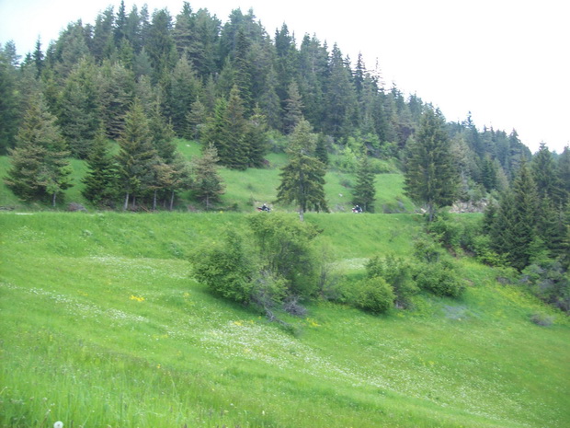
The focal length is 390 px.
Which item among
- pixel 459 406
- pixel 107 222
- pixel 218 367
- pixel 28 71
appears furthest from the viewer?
pixel 28 71

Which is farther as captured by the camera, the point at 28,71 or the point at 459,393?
the point at 28,71

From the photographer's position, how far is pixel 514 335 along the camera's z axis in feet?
123

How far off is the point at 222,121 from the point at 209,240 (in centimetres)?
5046

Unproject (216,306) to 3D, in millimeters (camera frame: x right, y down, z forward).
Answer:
(-4580, 6209, 26281)

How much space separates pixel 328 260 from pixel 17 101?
57.2 meters

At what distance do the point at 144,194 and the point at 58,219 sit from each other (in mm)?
17881

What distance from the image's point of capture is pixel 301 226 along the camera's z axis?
112 ft

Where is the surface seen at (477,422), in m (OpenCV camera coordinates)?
(7.99, 8.66, 16.31)

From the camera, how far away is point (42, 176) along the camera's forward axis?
4434 cm

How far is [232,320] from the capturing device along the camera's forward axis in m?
24.8

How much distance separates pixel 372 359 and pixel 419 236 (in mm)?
34574

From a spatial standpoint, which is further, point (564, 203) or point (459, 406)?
point (564, 203)

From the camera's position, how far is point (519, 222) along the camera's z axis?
185 feet

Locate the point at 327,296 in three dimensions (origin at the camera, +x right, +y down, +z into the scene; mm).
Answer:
(3902, 7553, 35875)

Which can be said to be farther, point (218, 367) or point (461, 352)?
point (461, 352)

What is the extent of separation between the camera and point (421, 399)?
61.1ft

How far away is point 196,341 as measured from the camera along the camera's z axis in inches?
689

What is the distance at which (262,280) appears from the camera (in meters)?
29.2

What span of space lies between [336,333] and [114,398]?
23963 mm

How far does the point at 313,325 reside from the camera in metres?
29.4

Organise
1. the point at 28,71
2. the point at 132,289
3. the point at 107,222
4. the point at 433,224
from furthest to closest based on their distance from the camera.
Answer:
the point at 28,71
the point at 433,224
the point at 107,222
the point at 132,289

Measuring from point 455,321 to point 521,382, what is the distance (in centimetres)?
1062
